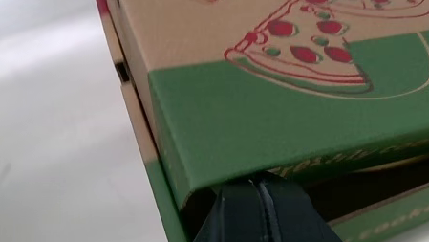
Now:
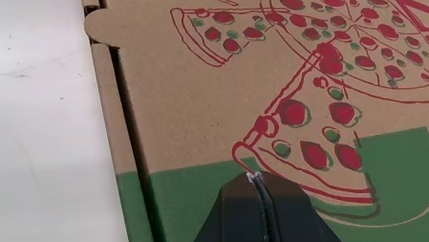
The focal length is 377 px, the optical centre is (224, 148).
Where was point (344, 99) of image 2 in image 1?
[331, 18]
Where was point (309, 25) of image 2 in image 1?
out of view
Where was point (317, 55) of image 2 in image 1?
out of view
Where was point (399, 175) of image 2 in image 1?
[389, 65]
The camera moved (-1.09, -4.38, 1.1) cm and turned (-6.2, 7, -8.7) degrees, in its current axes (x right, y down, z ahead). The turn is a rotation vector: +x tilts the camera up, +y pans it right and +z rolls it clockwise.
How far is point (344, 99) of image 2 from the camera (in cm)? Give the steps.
In image 1: (331, 18)
Lens distortion: small
With the camera's turn undone = (331, 18) rotated by (6.2, -7, 8.7) degrees = (308, -10)
Disparity in y = -10 - 99 = -109 px
Pixels from centre = -10 - 148 = -158 px
Depth = (focal length × move down - pixels from centre × move ahead) / disparity = (377 × (-4.38) - (-158) × 1.1) / (-109) = (-1651.26 - (-173.8)) / (-109) = -1477.46 / (-109) = 13.6 cm
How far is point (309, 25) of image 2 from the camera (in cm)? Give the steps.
In image 1: out of view, so can't triangulate
Estimated depth ≈ 16.0 cm
